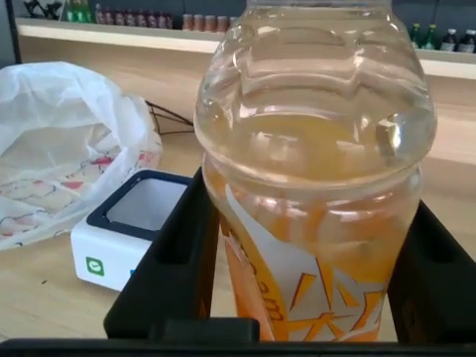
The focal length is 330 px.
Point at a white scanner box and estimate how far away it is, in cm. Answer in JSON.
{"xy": [134, 233], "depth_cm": 28.4}
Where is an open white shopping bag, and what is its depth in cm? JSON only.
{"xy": [45, 149], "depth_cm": 53.8}
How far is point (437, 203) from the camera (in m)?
0.45
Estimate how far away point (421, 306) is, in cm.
7.6
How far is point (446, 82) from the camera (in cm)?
52.0
